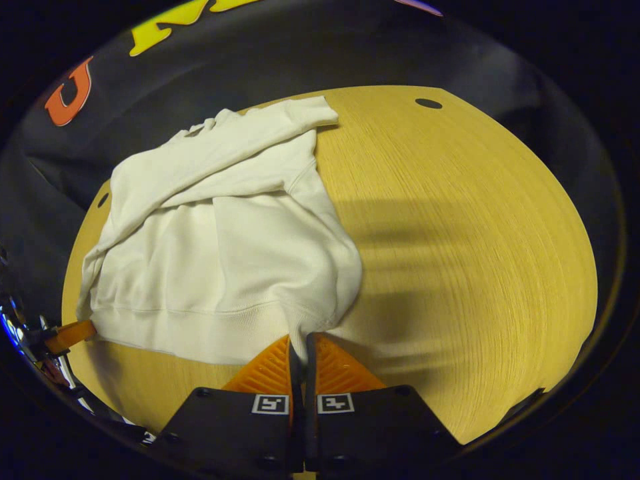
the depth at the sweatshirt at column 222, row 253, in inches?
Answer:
~6.5 in
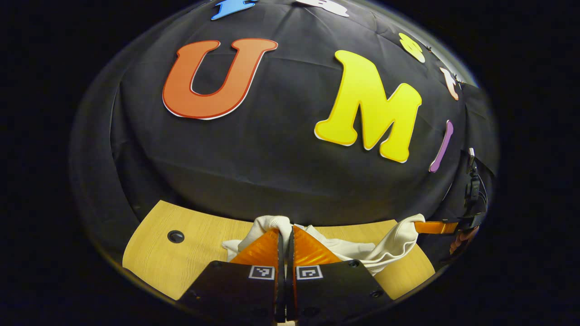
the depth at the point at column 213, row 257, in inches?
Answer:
~9.6 in
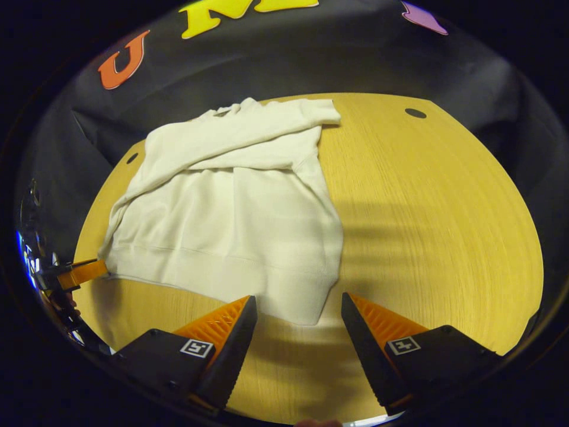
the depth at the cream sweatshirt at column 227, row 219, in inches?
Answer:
~8.5 in
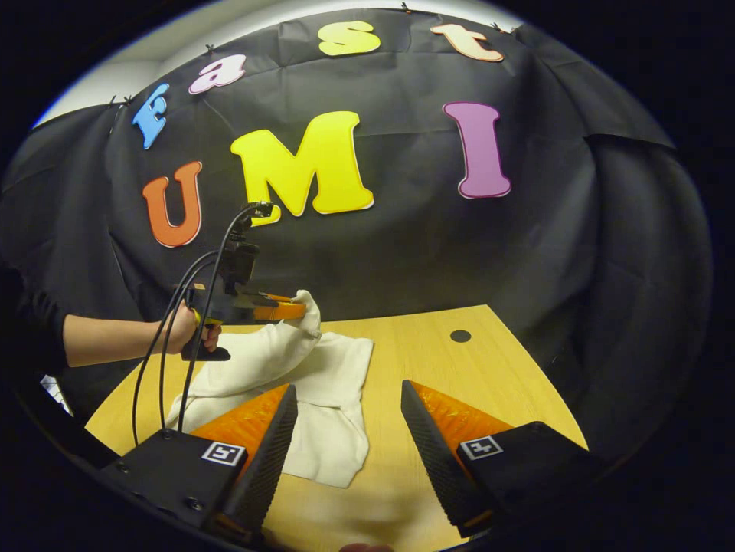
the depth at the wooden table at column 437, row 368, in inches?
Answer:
~18.7 in
